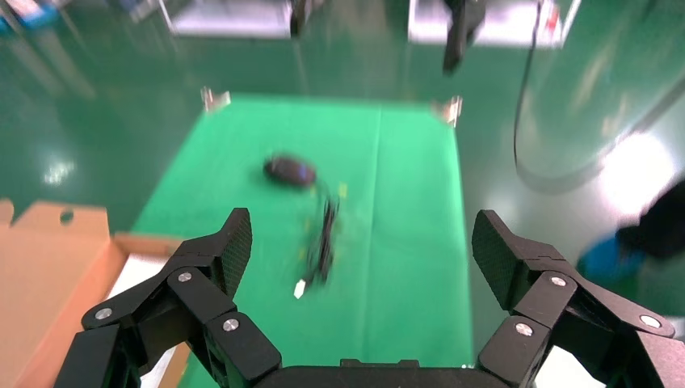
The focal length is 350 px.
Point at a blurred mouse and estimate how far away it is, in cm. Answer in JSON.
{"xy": [289, 170], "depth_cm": 62.2}
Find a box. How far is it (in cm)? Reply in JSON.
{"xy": [56, 259], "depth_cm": 50.1}
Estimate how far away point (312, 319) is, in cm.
49.4
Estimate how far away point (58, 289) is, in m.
0.47
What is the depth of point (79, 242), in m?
0.52
